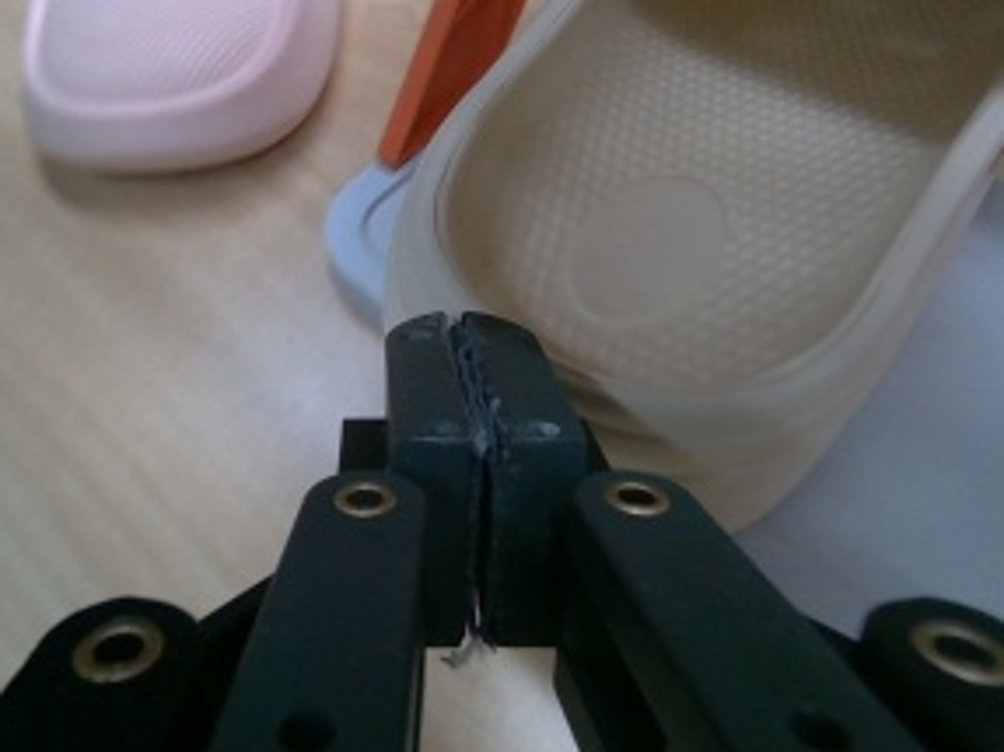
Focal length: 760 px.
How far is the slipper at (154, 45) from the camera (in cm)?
21.0
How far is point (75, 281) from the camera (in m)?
0.20
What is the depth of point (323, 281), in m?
0.19
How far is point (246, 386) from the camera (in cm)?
17.7
